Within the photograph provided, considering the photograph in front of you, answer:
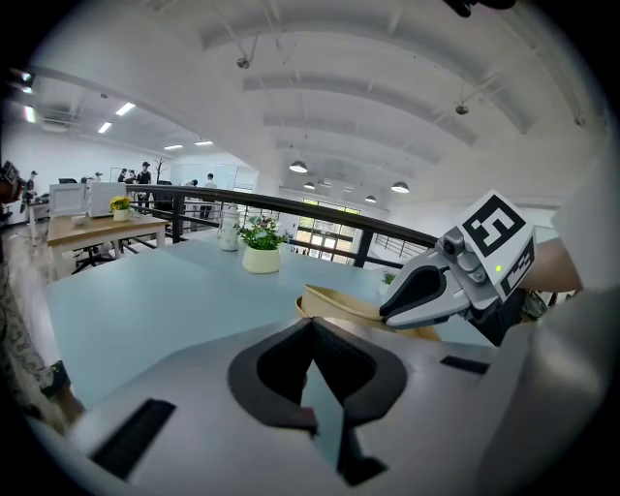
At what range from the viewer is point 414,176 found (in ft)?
13.646

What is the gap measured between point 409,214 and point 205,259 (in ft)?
19.372

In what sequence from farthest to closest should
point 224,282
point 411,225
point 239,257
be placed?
point 411,225 > point 239,257 > point 224,282

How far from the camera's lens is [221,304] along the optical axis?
0.892 feet

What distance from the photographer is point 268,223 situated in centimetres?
46.3

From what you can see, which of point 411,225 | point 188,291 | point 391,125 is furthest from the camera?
point 411,225

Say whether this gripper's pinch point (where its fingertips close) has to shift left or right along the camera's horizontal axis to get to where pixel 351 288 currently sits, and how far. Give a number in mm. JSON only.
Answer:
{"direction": "right", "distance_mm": 133}

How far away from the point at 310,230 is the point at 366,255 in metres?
5.215

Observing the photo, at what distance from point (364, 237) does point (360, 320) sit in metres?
0.699

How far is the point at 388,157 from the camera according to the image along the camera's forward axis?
3.789 m

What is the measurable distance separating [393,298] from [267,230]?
0.397 m

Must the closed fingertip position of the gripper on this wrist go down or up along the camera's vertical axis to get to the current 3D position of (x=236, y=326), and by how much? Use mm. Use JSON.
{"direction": "down", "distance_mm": 96}

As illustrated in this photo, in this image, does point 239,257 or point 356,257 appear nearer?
point 239,257

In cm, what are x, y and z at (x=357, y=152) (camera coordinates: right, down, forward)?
(149.5, -294.4, 405.0)

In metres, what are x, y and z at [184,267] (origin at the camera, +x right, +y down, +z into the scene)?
(-0.378, 0.068, 0.355)

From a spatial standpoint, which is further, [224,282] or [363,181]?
[363,181]

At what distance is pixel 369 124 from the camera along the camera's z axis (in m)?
2.879

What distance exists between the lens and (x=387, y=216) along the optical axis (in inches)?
231.36

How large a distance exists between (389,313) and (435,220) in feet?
16.383

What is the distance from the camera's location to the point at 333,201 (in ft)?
20.490

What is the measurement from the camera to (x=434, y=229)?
3.514 meters

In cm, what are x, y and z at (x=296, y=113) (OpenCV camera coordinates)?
(-35.9, -343.7, 303.2)

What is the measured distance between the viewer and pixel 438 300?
0.413 feet

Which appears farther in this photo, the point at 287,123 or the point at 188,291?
the point at 287,123

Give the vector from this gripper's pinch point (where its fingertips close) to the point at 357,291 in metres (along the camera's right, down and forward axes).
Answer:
(0.155, 0.105, 0.367)

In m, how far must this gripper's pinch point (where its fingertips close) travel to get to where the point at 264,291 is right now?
0.295

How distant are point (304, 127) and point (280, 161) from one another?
2035 millimetres
